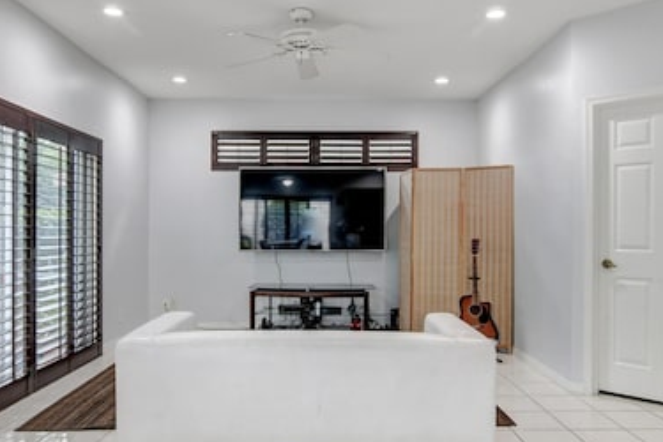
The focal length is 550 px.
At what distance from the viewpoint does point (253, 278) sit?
661cm

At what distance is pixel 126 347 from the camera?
8.69 ft

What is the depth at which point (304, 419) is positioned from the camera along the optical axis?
2.67 meters

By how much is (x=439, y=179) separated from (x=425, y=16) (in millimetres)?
2041

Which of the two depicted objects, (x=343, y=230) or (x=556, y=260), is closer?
(x=556, y=260)

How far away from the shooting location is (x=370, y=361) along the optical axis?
2640 millimetres

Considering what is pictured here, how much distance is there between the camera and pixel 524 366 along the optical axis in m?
4.97

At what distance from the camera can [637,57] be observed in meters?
3.88

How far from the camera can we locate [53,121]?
4322 mm

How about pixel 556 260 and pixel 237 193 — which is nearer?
pixel 556 260

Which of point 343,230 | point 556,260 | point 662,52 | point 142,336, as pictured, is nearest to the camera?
point 142,336

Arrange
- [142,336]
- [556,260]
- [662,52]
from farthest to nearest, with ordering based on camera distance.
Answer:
[556,260]
[662,52]
[142,336]

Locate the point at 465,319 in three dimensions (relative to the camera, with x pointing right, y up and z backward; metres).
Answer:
(1.34, -0.97, -5.51)

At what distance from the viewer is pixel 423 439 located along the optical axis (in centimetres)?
267

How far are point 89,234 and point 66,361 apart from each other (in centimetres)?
112

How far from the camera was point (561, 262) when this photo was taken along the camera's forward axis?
4.42 metres

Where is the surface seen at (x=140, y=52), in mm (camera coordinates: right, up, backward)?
(-1694, 1500, -4897)

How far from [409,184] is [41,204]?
359 centimetres

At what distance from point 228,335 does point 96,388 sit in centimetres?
210

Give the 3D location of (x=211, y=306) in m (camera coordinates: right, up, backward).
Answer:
(-1.43, -1.02, -6.62)

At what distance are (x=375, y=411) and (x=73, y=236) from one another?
316 cm

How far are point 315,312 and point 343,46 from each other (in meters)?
3.05

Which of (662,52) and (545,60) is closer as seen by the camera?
(662,52)
